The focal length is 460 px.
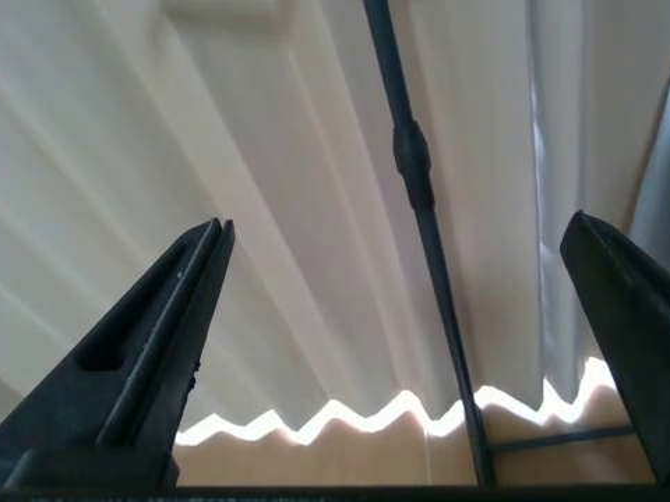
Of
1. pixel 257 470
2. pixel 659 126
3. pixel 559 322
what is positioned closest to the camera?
pixel 659 126

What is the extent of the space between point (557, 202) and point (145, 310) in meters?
0.68

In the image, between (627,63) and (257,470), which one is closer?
(627,63)

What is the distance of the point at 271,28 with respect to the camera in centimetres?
58.7

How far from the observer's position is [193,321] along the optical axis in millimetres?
131

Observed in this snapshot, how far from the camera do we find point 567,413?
1.05 metres

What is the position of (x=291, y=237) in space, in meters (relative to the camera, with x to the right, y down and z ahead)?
(-0.071, -0.022, 0.772)

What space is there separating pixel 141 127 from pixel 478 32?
0.49 meters

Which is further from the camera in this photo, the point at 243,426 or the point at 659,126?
the point at 243,426

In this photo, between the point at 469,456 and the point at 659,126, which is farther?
the point at 469,456

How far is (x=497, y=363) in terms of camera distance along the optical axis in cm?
104.1

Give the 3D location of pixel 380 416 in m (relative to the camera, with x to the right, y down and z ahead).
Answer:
(0.122, 0.440, 1.217)

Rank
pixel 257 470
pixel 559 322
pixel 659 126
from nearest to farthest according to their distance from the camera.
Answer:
pixel 659 126 < pixel 559 322 < pixel 257 470

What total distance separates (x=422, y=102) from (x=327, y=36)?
17.4cm

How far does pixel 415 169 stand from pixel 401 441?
2.999 ft

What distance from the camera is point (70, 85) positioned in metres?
0.64

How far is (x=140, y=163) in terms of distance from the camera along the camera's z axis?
28.55 inches

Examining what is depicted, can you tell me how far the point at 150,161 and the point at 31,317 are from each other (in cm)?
54.4

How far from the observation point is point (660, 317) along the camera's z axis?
0.11 m

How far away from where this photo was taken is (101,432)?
0.10 meters

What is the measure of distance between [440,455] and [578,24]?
38.09 inches

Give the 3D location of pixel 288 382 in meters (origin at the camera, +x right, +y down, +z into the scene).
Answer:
(-0.114, 0.327, 1.151)

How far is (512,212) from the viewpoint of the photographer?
27.95 inches
